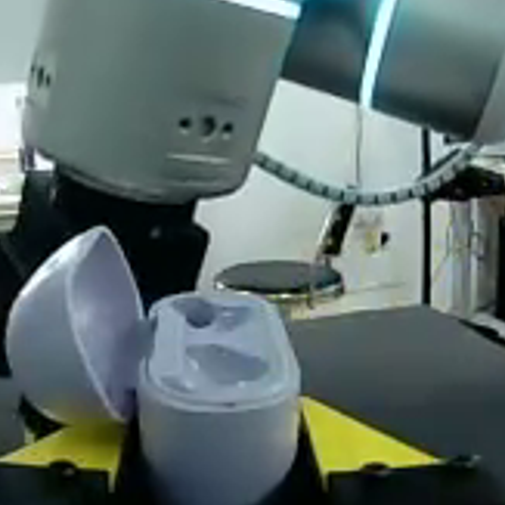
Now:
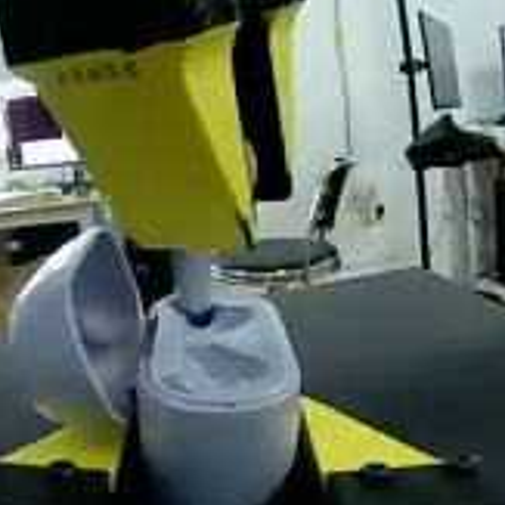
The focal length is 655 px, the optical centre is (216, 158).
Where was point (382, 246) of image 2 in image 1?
[385, 273]
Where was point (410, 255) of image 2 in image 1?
[412, 285]
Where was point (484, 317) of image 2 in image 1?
[487, 357]
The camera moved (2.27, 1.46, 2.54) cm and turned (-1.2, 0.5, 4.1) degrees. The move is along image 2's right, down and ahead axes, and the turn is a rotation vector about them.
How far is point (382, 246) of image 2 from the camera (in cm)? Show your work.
Match in image 1: (385, 273)
Lens distortion: too large to triangulate
Depth ≈ 305.7 cm
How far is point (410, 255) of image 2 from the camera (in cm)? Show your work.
Match in image 1: (412, 285)
Lens distortion: too large to triangulate
Depth ≈ 307.6 cm
